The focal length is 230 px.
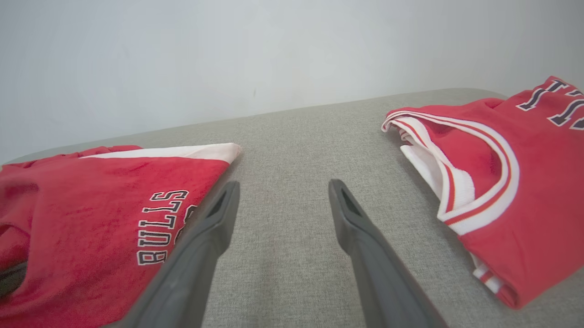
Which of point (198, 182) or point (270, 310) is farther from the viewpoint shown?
point (198, 182)

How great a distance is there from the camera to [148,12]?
0.432 m

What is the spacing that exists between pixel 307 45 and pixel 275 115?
20.0 cm

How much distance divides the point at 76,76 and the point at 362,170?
67.1 cm

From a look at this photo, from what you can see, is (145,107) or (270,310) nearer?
(270,310)

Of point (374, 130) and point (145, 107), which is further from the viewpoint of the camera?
point (145, 107)

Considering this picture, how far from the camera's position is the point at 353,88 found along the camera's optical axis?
20.14 inches

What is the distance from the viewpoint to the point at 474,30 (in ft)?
1.424

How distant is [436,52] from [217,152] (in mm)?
503

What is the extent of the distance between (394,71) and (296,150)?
1.221ft

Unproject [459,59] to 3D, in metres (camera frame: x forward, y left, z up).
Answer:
(0.467, -0.364, 0.224)

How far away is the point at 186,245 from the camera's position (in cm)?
6.9

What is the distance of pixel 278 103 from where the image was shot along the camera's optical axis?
1.752 ft

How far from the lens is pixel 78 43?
0.463 metres

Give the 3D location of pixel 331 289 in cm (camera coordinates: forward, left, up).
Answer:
(13.7, -2.5, -7.8)

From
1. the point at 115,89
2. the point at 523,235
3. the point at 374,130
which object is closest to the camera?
the point at 523,235

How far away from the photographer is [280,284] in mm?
143

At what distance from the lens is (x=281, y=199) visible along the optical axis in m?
0.197

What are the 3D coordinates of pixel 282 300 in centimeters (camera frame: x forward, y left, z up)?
(13.6, 0.5, -8.4)

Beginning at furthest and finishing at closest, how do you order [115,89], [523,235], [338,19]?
[115,89] → [338,19] → [523,235]

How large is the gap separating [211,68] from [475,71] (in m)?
0.582

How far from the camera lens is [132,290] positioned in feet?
0.450

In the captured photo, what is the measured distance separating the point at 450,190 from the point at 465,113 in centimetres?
10.6
